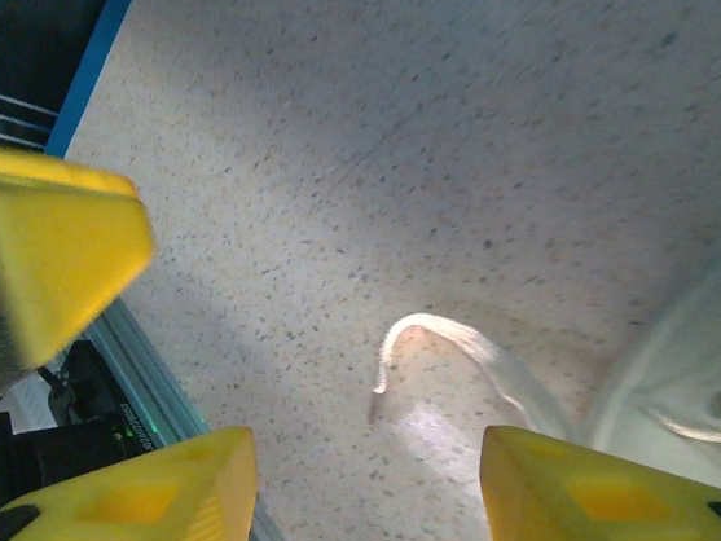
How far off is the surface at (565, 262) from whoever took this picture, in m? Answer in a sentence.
From the viewpoint of this photo, the surface at (565, 262) is 0.208 m away.

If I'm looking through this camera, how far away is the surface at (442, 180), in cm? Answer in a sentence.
Relative to the camera, the surface at (442, 180) sits at a depth of 24.2 cm.

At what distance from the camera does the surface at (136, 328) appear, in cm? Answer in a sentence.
The z-distance from the camera to the surface at (136, 328) is 37.0 cm.

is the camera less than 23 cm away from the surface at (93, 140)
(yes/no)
No.

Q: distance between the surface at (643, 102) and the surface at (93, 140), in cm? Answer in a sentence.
The actual distance between the surface at (643, 102) and the surface at (93, 140) is close to 41.1 cm.

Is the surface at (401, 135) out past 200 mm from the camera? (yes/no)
Yes.

